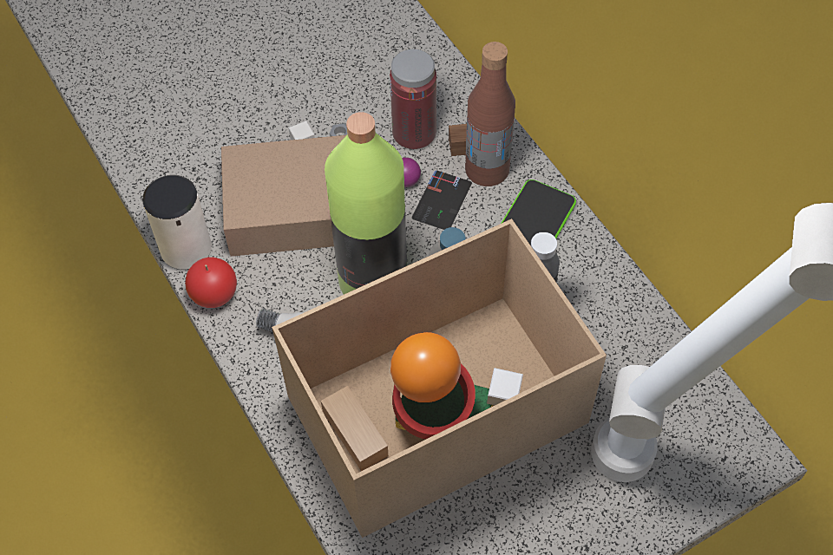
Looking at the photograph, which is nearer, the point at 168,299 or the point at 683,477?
the point at 683,477

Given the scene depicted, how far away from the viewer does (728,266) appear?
239.6cm

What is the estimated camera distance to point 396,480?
127.2 centimetres

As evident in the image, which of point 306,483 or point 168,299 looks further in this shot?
point 168,299

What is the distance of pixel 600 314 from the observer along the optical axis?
1506 millimetres

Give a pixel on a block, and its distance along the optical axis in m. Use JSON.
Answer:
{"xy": [354, 428], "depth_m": 1.392}

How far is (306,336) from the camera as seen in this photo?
1348 millimetres

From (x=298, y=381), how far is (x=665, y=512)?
44.4 cm

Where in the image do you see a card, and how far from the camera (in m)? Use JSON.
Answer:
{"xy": [442, 200], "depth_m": 1.599}

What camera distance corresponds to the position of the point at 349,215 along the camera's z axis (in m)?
1.348

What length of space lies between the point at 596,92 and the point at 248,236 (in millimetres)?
1316

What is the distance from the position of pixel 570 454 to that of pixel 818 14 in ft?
5.683

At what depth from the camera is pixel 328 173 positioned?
4.359 feet

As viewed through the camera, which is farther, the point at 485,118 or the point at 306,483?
the point at 485,118

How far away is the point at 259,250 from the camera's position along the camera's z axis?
1551mm

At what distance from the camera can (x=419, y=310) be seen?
1433 mm

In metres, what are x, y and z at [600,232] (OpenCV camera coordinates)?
(0.239, -0.058, 1.570)

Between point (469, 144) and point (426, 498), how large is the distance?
0.469 metres

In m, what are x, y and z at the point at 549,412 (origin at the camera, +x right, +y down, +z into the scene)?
(0.147, 0.149, 1.335)
